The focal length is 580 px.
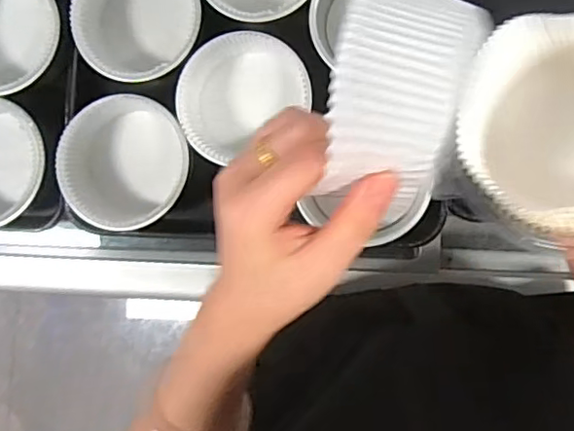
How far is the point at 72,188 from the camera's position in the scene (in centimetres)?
62.8

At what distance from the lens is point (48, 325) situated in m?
1.570

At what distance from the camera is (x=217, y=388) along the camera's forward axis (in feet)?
1.051

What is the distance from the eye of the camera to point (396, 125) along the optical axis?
0.236 metres

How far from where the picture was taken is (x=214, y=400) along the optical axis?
0.325 m

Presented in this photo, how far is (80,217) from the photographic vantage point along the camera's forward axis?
0.634 meters

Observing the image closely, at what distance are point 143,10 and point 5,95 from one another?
0.168 m

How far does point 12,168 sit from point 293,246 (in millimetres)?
553

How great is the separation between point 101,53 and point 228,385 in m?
0.446

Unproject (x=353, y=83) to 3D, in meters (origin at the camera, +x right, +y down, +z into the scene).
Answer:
(0.028, -0.056, 0.235)

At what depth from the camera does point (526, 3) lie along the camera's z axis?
23.42 inches

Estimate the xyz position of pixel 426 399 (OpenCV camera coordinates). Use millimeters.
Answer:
(74, 93, 317)

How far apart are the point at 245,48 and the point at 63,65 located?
196 mm

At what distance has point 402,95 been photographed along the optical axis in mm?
239

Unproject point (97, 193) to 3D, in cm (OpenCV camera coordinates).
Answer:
(-19.6, -2.9, 63.8)

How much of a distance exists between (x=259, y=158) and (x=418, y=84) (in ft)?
0.251

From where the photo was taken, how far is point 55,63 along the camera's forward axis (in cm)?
63.2
